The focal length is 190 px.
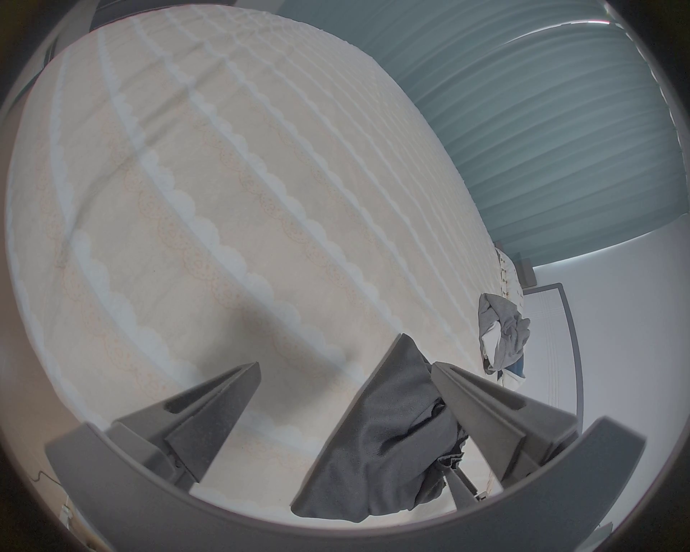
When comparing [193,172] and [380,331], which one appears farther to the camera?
[380,331]

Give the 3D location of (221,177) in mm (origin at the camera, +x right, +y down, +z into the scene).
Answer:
(-100, -81, 125)

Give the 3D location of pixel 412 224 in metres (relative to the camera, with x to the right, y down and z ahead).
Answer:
(0.116, -0.088, 0.299)

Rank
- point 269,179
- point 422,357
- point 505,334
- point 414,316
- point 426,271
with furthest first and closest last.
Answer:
point 505,334, point 426,271, point 414,316, point 422,357, point 269,179

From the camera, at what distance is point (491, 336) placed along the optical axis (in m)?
0.424

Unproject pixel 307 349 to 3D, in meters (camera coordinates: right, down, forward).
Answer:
(-0.029, 0.059, 0.143)

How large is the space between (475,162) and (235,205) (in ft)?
5.200

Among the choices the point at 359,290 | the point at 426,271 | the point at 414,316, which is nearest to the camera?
the point at 359,290

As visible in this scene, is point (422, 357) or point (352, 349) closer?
point (352, 349)

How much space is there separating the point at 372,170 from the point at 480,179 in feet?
4.607

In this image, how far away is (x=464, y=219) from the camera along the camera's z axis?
60.8cm

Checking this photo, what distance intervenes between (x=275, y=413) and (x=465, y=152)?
1643mm

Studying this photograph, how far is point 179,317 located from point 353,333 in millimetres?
142

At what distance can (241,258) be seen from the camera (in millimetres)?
127

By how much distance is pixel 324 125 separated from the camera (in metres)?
0.219

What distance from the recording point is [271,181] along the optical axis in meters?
0.154

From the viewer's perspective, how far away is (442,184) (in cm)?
53.3

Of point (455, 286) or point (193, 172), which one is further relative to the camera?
point (455, 286)

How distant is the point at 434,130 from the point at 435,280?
138.6 cm

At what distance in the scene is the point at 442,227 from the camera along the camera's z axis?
0.399 meters

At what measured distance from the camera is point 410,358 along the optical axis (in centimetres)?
19.9

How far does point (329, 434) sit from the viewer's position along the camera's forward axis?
132 mm

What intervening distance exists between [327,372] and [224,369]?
8.2 centimetres
